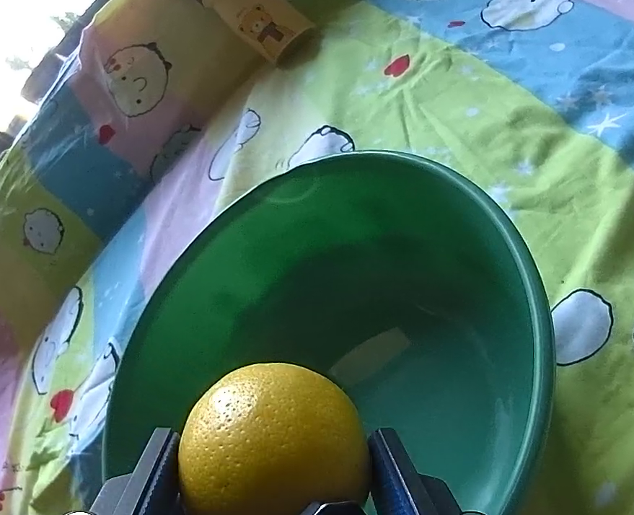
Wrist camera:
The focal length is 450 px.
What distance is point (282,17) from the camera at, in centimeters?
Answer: 43.0 cm
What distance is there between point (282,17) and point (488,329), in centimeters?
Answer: 39.7 cm
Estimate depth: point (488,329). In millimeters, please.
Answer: 178 mm
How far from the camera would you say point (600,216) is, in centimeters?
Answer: 18.0 cm
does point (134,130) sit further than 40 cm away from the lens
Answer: yep
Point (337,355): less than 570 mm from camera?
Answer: yep
